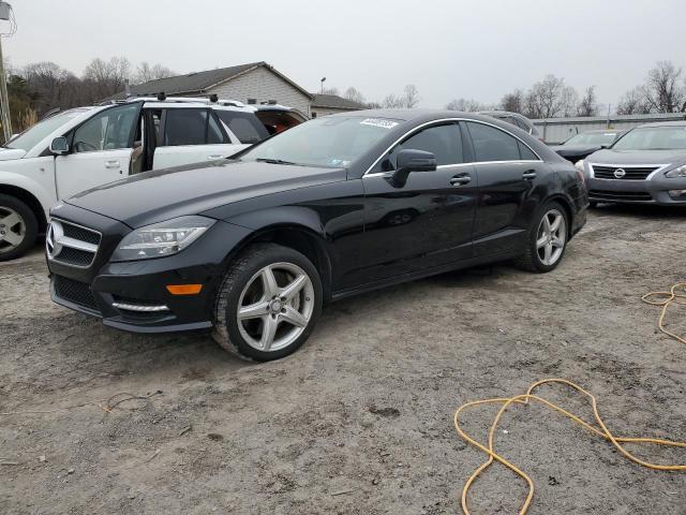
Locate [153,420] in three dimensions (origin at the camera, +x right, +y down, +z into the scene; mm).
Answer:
(-949, 815, 2844)

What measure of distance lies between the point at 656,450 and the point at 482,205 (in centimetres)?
251

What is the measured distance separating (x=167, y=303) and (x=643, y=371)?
282 cm

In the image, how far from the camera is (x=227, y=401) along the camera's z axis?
3.03 m

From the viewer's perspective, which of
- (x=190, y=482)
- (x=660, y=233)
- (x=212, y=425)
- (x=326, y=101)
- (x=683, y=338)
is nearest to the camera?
(x=190, y=482)

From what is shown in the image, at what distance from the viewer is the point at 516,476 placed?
2.41 meters

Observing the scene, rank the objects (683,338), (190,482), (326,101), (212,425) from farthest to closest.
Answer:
(326,101)
(683,338)
(212,425)
(190,482)

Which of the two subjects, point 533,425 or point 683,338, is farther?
point 683,338

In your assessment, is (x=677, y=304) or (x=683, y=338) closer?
(x=683, y=338)

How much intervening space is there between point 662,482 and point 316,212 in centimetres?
230

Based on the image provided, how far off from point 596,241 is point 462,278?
9.04ft

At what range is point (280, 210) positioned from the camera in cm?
344

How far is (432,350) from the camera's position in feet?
12.1

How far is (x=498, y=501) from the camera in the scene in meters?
2.26

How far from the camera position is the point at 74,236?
11.2 ft

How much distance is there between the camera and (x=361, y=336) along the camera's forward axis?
394 centimetres

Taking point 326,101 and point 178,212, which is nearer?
point 178,212

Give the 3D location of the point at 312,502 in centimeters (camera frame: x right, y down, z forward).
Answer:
(-12, 97, 225)

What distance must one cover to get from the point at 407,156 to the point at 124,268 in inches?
78.2

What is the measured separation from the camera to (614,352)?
12.1 ft

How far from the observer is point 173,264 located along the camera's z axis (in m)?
3.08

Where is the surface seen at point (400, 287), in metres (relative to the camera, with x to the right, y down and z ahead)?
(0.52, 0.27, 5.11)

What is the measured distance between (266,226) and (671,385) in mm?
2493
